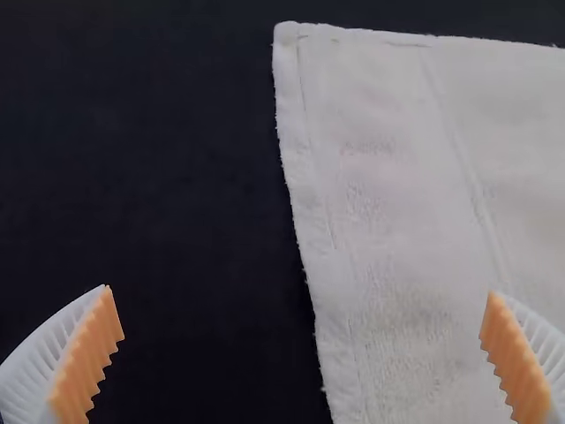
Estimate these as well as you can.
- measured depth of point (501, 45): 0.270 metres
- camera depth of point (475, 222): 0.209 metres
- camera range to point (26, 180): 0.193 metres
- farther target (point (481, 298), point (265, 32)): point (265, 32)
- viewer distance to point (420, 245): 0.201 metres
